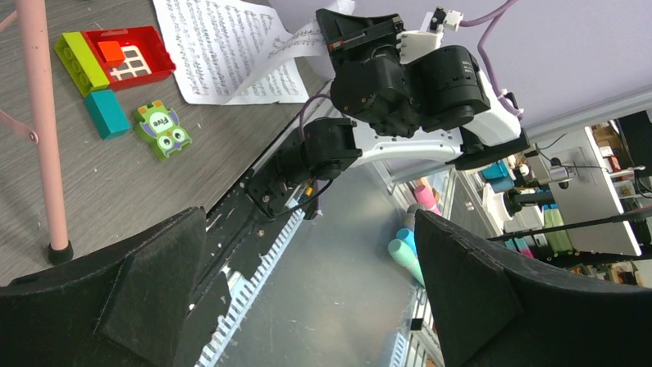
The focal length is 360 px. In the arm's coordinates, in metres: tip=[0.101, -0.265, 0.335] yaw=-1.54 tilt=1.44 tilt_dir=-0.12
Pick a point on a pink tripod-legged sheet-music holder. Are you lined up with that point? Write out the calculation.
Pink tripod-legged sheet-music holder: pixel (31, 13)
Spot straight below the gripper: (67, 298)
Offset right in the picture ≈ -0.112 m
Offset up in the picture ≈ 0.119 m
Picture right, in the arm's axes = (cos(yaw), sin(yaw)) = (cos(-1.54), sin(-1.54)) = (0.031, -1.000)
Picture up, in the arm's axes = (-sin(yaw), cos(yaw)) = (1.000, 0.031)
Move = offset right × picture right + offset up × picture up = -0.112 × (0.031, -1.000) + 0.119 × (1.000, 0.031) = (0.116, 0.116) m
Goal = tip + move = (0.101, -0.265) + (0.116, 0.116) = (0.217, -0.149) m
Length of the move = √(0.116² + 0.116²) = 0.164 m
Lined up (within 0.02 m)? 0.164 ≥ 0.02, so no
